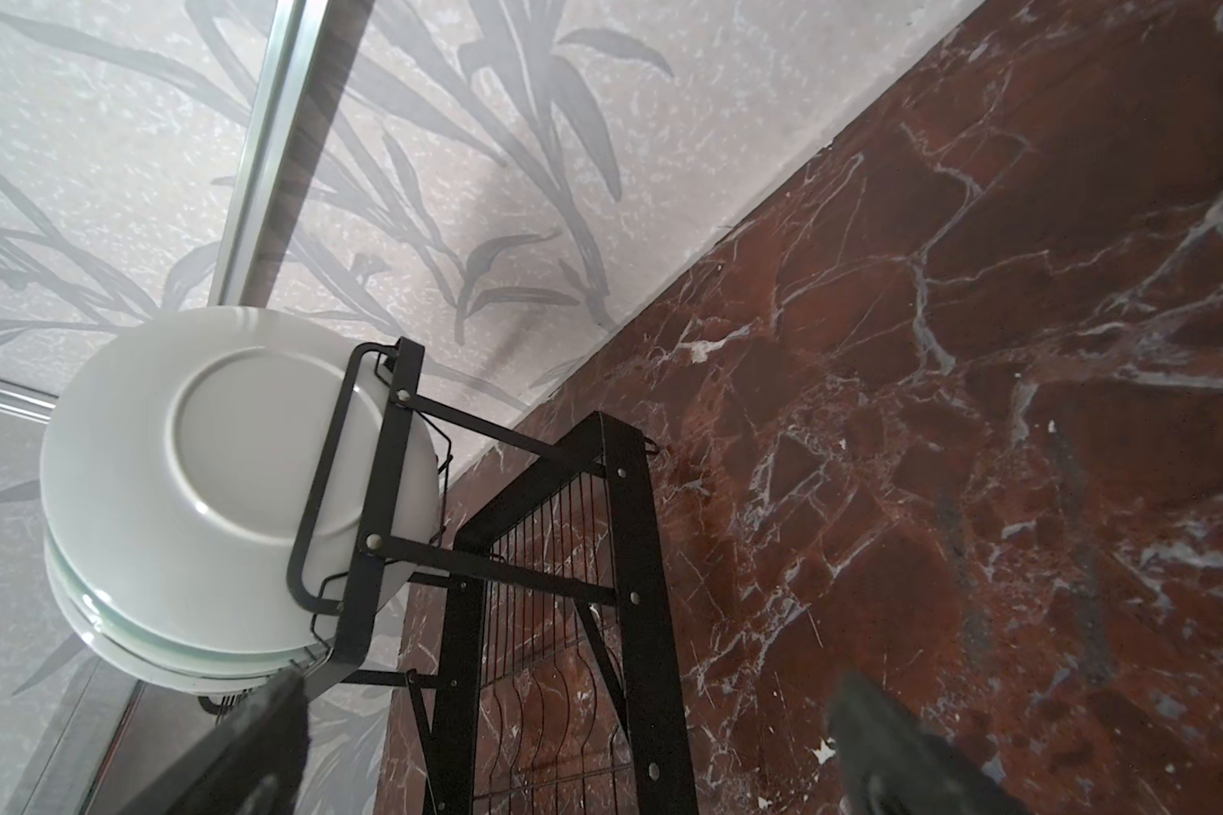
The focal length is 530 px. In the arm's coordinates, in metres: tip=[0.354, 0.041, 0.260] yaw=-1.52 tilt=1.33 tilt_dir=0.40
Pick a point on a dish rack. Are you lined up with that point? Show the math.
Dish rack: pixel (553, 733)
Going straight down, the gripper lands at: (1084, 784)
Offset right in the image ~ -0.367 m
Offset up in the image ~ 0.057 m
Image right, in the arm's axes = (cos(yaw), sin(yaw)) = (cos(-1.52), sin(-1.52)) = (0.051, -0.999)
Image up, in the arm's axes = (-sin(yaw), cos(yaw)) = (0.999, 0.051)
Move = offset right * image right + offset up * image up = -0.367 * (0.051, -0.999) + 0.057 * (0.999, 0.051) = (0.038, 0.370) m
Goal = tip + move = (0.354, 0.041) + (0.038, 0.370) = (0.392, 0.411) m
Length of the move = sqrt(0.038**2 + 0.370**2) = 0.372 m
Lined up (within 0.02 m)? 0.372 >= 0.02, so no
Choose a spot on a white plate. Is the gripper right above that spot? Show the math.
White plate: pixel (186, 432)
Going straight down, the gripper lands at: (1084, 784)
Offset right in the image ~ -0.198 m
Offset up in the image ~ 0.128 m
Image right, in the arm's axes = (cos(yaw), sin(yaw)) = (cos(-1.52), sin(-1.52)) = (0.051, -0.999)
Image up, in the arm's axes = (-sin(yaw), cos(yaw)) = (0.999, 0.051)
Move = offset right * image right + offset up * image up = -0.198 * (0.051, -0.999) + 0.128 * (0.999, 0.051) = (0.118, 0.204) m
Goal = tip + move = (0.354, 0.041) + (0.118, 0.204) = (0.472, 0.245) m
Length of the move = sqrt(0.118**2 + 0.204**2) = 0.236 m
Lined up (within 0.02 m)? 0.236 >= 0.02, so no
